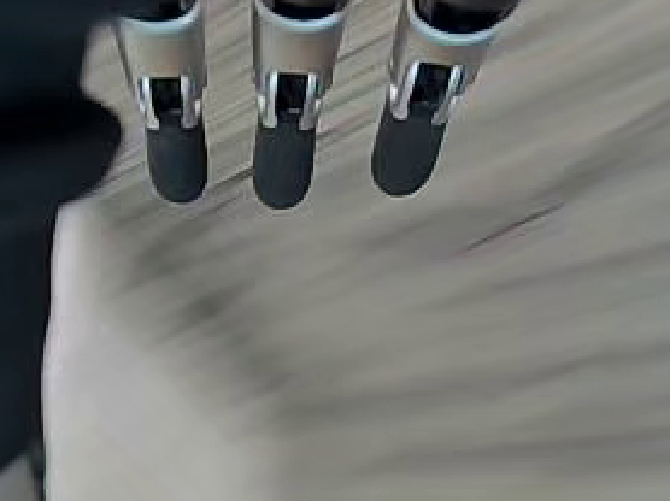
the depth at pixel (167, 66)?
Roughly 5.9 inches.
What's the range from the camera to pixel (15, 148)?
Roughly 2.4 inches.
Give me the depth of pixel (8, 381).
Roughly 2.7 inches.
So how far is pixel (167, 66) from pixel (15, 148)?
Roughly 3.7 inches.
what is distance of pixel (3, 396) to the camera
Roughly 2.7 inches.
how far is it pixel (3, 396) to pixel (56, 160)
Roughly 1.0 inches.
